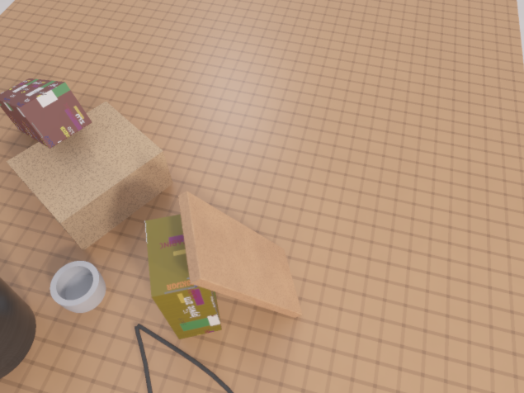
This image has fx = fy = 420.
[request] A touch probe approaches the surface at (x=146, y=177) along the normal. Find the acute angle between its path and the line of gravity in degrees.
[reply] 90
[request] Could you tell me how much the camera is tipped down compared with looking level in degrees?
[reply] 57
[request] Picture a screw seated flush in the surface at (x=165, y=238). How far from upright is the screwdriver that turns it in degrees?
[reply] 0
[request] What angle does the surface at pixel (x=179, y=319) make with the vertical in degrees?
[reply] 0
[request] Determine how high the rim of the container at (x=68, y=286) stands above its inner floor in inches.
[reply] 0.7
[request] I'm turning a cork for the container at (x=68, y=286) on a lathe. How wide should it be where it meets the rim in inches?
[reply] 1.1
